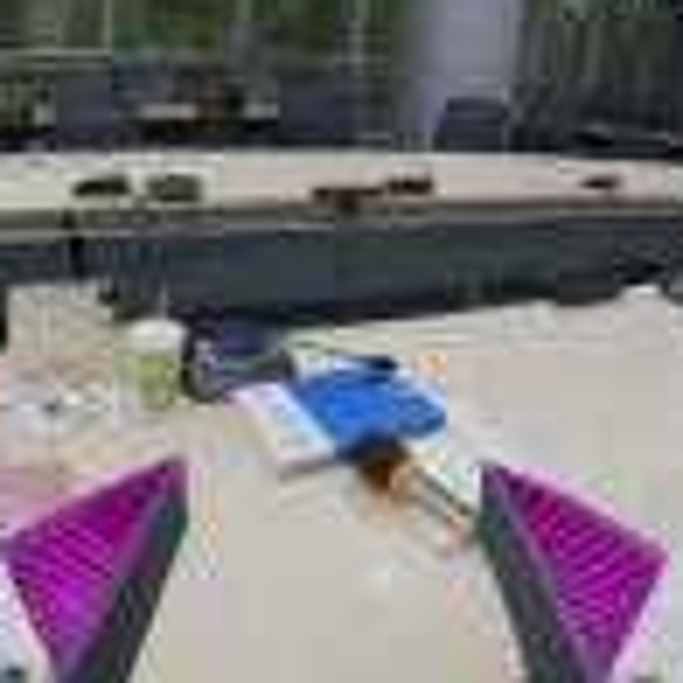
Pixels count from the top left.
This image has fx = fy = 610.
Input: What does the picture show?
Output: A gripper with purple ridged pads is over a pale conference table holding a microphone, a blue and white book, a cup and papers.
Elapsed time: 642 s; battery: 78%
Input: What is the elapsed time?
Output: 642 s
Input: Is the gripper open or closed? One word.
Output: Open
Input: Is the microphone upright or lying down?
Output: The microphone is lying down on the table.
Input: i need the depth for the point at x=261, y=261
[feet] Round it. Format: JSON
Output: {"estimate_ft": 9}
